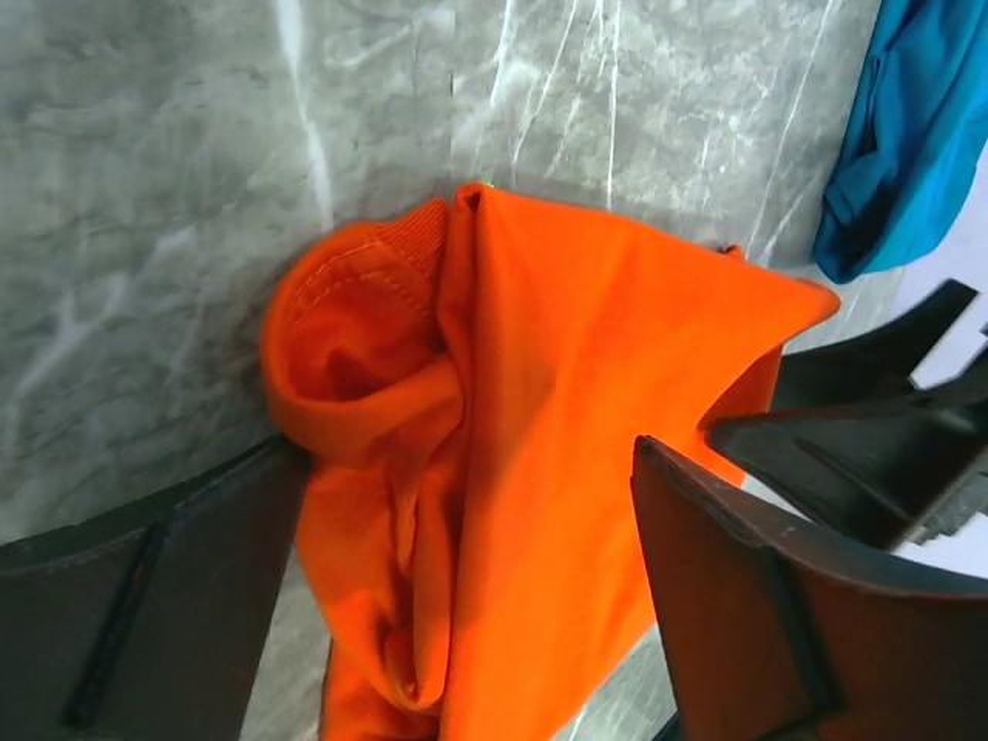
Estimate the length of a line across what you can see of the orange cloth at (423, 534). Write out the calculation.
Real span ≈ 17.9 cm
Edges: (325, 709), (605, 213)
Span in pixels = sqrt((605 - 325)^2 + (709 - 213)^2) = 570 px
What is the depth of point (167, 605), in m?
0.09
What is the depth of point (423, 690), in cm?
17.1
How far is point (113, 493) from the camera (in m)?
0.12
